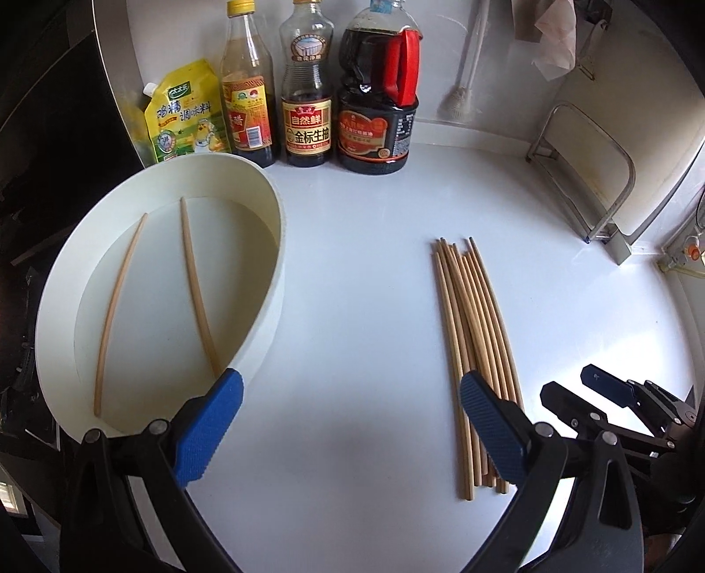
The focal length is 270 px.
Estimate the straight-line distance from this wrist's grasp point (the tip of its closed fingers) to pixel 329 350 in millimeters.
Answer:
92

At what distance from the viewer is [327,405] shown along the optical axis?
197 millimetres

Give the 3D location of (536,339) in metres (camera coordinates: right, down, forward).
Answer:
(0.194, 0.046, 0.232)

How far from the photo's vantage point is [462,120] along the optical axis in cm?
35.1

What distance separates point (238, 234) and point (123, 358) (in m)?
0.167

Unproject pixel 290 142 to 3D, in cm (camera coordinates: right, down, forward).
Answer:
(-8.0, -20.0, 30.6)

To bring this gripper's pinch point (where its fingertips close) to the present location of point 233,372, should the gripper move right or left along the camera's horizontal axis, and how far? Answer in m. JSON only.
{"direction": "left", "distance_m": 0.048}

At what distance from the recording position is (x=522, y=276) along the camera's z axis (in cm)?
27.0

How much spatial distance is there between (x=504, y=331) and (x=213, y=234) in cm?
30.5

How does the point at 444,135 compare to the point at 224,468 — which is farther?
the point at 444,135

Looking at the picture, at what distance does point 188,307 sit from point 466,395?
22.0cm

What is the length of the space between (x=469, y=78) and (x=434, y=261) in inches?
12.18

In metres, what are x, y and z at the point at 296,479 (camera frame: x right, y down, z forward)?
(-0.042, 0.139, 0.166)

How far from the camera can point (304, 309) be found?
0.776 feet

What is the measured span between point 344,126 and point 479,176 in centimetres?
22.2

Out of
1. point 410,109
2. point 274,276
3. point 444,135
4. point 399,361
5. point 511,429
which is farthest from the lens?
point 444,135

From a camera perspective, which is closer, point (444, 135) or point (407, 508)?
point (407, 508)

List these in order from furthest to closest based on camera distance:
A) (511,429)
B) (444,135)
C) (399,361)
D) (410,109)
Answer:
(444,135) → (410,109) → (399,361) → (511,429)

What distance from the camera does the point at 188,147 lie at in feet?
0.981

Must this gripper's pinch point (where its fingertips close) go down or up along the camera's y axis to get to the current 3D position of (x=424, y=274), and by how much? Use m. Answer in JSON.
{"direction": "up", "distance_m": 0.056}

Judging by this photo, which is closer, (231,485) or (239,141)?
(231,485)

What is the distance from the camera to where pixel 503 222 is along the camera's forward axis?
0.311 meters

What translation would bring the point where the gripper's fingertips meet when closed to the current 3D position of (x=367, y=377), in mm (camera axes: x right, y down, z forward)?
(13, 31, 79)

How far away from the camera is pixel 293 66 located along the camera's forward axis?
0.215 m

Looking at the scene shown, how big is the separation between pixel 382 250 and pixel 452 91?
0.308 meters

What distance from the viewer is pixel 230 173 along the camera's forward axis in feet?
0.772

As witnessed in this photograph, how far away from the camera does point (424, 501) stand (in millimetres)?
160
